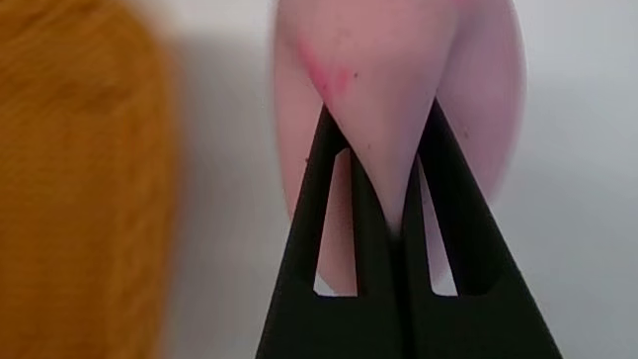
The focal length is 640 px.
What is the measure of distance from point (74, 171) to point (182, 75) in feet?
0.214

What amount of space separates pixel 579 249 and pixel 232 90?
166 millimetres

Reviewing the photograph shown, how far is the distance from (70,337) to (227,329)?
0.069 metres

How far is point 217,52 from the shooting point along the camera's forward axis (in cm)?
29.0

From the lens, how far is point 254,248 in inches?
11.62

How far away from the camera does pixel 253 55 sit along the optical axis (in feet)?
0.947

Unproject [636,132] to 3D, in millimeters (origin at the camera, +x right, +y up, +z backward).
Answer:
(133, 20, -267)

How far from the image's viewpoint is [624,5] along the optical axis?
26.3 centimetres

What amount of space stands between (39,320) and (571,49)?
0.861 feet

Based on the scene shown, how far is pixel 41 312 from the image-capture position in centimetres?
29.2

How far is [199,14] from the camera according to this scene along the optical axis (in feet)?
0.952

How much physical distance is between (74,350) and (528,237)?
0.205 m

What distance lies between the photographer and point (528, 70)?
27.1cm

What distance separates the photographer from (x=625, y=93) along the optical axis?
0.266 metres

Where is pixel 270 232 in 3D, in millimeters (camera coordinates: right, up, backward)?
(-22, -24, -294)

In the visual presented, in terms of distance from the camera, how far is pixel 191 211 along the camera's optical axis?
29.7cm

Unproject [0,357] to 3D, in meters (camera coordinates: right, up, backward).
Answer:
(-0.143, -0.079, -0.292)

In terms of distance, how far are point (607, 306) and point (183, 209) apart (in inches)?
7.48
